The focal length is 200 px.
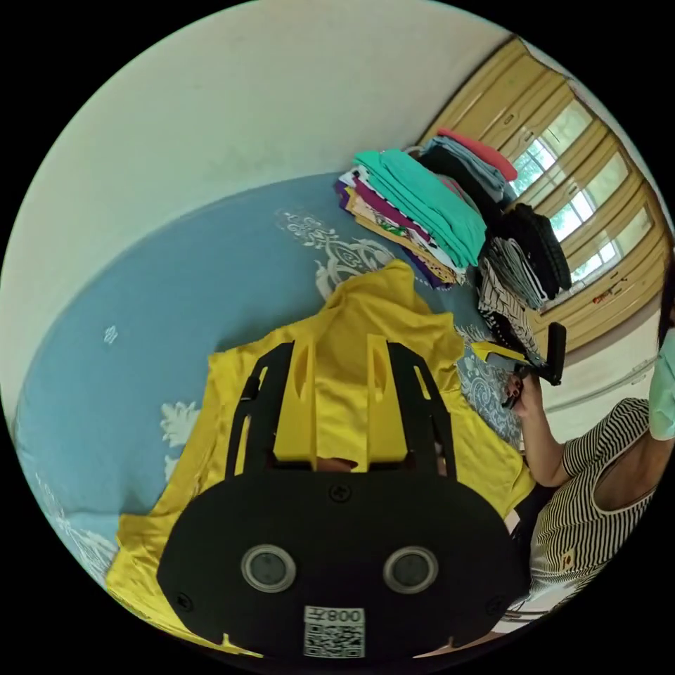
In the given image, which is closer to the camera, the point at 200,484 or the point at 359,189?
the point at 200,484

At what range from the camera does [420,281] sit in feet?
1.387

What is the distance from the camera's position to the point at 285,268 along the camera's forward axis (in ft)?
0.952

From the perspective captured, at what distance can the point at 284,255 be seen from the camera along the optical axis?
0.981 feet

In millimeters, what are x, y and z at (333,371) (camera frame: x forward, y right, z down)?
(244, -9, 35)

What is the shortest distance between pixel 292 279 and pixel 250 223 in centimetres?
15.2

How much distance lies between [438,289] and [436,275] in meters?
0.037

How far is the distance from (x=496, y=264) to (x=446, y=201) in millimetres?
466

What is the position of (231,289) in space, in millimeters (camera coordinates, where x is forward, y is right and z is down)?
(244, -151, -74)

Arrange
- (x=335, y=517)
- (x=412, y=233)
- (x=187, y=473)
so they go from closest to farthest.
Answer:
1. (x=335, y=517)
2. (x=187, y=473)
3. (x=412, y=233)

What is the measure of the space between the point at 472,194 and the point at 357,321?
704 millimetres

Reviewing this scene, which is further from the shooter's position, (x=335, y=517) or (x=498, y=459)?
(x=498, y=459)

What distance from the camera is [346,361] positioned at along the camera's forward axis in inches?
10.14

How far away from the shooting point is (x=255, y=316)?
244 millimetres

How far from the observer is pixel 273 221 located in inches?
12.68

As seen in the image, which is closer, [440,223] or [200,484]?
[200,484]

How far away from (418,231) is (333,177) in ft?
1.208

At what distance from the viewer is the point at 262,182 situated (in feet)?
1.181

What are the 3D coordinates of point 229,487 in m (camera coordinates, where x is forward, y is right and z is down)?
(0.045, -0.034, 0.044)

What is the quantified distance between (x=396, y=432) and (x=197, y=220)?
1.408 feet

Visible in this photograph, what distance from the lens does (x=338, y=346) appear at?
261mm

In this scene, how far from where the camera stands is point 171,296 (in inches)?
8.14

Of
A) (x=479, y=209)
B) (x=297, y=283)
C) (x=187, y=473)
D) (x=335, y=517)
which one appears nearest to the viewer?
(x=335, y=517)
